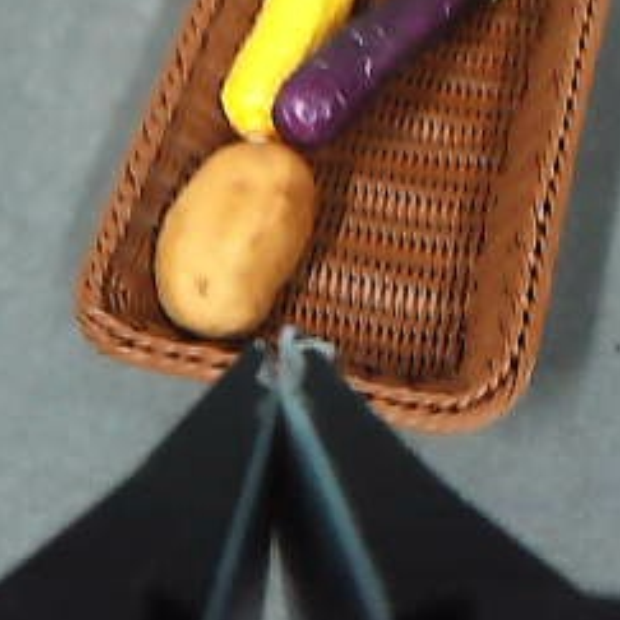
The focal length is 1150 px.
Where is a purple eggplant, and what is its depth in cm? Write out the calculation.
Position in the image: (327, 93)
Endpoints: (367, 10), (408, 59)
Span in the image = √((408 - 367)² + (59 - 10)²) = 64 px
Actual span ≈ 2.8 cm
Distance from the camera = focal length · actual span / span in the image = 1150 · 2.8 / 64 = 50.3 cm
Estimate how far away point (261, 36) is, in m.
0.530
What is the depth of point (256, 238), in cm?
47.0
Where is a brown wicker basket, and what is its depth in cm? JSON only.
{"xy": [422, 276], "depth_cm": 50.6}
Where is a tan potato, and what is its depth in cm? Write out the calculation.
Position in the image: (236, 233)
Endpoints: (188, 326), (279, 144)
Span in the image = √((279 - 188)² + (326 - 144)²) = 203 px
Actual span ≈ 8.5 cm
Distance from the camera = focal length · actual span / span in the image = 1150 · 8.5 / 203 = 48.2 cm
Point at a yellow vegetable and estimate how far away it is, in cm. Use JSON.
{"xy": [304, 3], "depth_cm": 53.8}
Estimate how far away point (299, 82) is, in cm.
48.9
